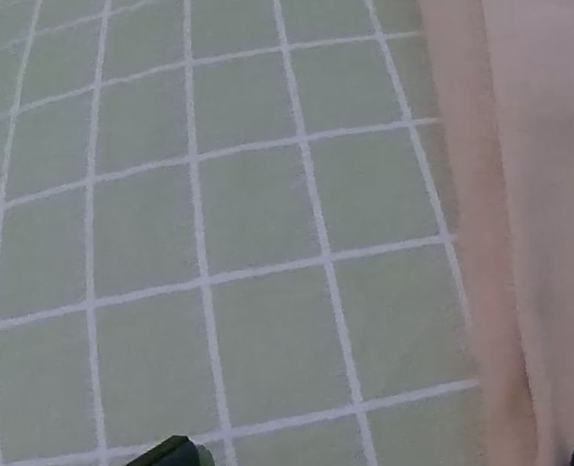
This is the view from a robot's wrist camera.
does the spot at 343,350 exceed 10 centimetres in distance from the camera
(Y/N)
Y.
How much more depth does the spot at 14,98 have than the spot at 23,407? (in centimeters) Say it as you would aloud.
Six centimetres.
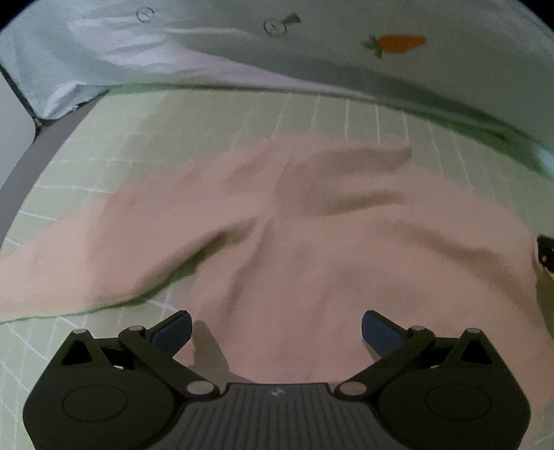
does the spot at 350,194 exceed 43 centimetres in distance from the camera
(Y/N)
N.
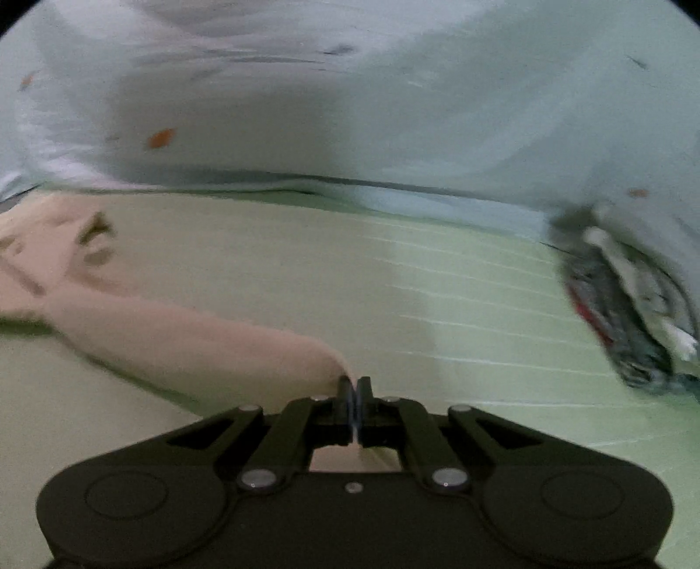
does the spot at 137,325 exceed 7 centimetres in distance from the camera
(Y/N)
Y.
